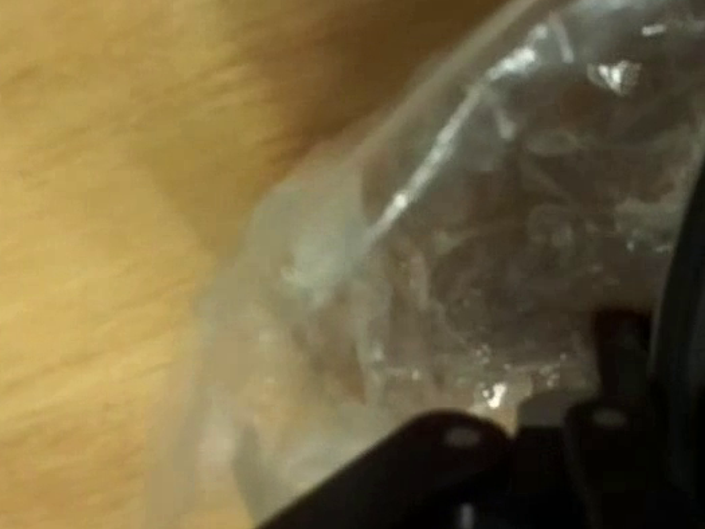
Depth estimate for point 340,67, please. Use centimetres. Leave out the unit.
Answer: 14.1
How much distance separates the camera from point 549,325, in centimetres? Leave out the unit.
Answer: 16.2
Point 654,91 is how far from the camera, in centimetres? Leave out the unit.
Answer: 13.8
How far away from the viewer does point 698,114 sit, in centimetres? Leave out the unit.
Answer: 14.0
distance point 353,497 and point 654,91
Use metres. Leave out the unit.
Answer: 0.073
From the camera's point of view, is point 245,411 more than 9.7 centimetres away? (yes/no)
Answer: Yes
